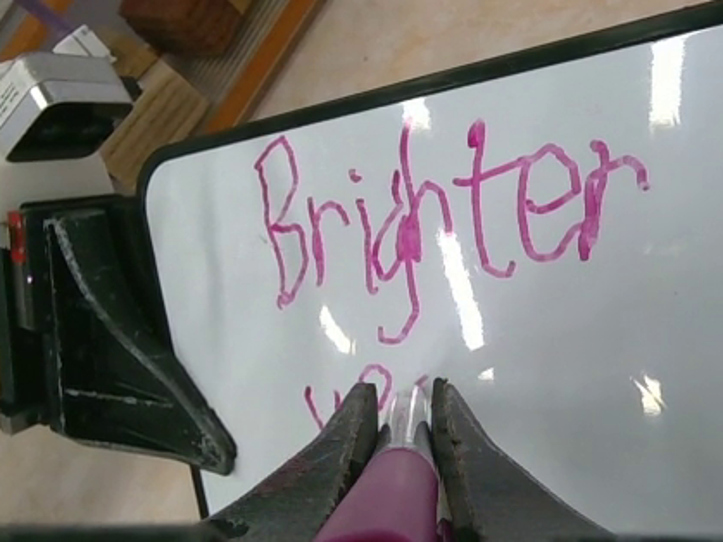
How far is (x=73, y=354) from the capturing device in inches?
11.48

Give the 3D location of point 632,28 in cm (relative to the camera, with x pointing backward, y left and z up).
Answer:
(-16.5, -6.7, 6.0)

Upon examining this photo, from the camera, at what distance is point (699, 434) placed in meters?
0.164

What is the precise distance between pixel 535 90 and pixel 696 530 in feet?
0.407

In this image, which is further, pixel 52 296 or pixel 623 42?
pixel 52 296

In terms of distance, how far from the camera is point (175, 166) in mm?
272

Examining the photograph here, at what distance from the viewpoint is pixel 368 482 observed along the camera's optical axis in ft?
0.285

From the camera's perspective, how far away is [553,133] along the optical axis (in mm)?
181

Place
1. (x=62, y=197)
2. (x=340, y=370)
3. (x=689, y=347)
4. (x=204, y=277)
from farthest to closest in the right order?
(x=62, y=197) > (x=204, y=277) > (x=340, y=370) > (x=689, y=347)

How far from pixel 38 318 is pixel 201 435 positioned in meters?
0.080

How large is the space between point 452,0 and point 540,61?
0.367 meters

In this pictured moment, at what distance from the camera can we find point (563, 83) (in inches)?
6.97

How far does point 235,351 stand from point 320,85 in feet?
1.120

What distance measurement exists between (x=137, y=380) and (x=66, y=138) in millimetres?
103

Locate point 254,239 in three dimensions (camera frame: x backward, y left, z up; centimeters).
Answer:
(-25.3, 3.9, 1.1)

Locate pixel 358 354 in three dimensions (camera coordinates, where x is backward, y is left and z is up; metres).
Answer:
(-0.233, 0.001, -0.029)

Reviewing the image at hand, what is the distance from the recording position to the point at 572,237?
181 mm

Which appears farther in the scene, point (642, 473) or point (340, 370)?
point (340, 370)

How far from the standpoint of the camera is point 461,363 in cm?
20.8

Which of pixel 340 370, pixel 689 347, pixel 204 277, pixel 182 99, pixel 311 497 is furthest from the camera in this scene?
pixel 182 99

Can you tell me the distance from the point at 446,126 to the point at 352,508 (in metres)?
0.146

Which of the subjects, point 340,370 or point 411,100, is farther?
point 340,370

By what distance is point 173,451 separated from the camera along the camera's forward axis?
0.291 m
